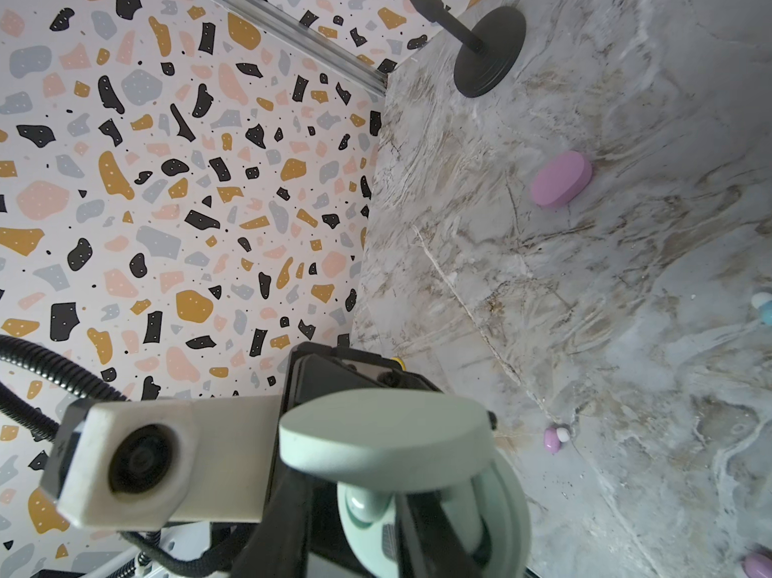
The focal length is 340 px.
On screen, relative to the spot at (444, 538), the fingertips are higher.
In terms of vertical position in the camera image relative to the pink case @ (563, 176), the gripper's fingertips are further down.
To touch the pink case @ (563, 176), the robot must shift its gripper 0.217 meters to the right, 0.017 meters up and 0.299 meters forward.
